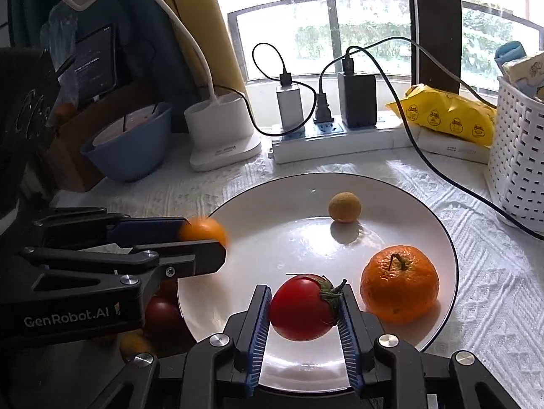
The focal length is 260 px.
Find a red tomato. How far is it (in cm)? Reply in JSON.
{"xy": [301, 307], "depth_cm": 10.0}
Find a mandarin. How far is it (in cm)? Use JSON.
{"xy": [399, 284], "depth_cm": 11.6}
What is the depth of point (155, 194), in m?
0.291
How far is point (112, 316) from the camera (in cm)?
6.4
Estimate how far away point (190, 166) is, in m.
0.334
